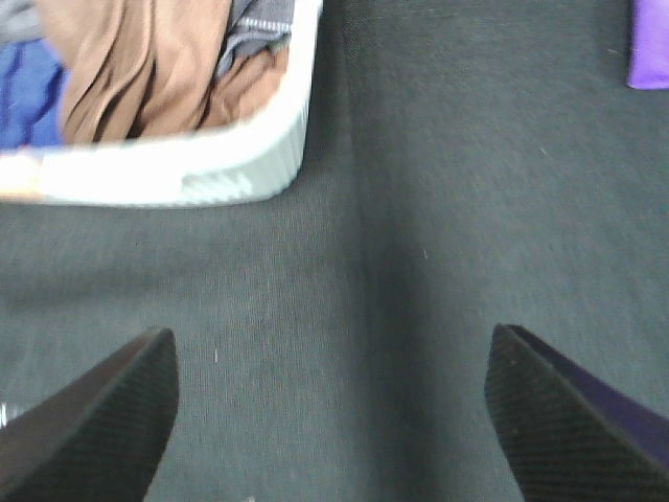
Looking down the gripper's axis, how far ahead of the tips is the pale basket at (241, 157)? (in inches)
6.0 inches.
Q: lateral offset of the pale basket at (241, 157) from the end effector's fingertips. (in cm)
4.3 centimetres left.
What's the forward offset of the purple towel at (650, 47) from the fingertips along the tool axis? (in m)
0.328 metres.
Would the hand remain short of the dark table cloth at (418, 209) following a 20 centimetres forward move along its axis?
Yes.
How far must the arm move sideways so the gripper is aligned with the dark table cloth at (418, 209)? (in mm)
74 millimetres right.
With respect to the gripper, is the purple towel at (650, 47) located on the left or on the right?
Right.
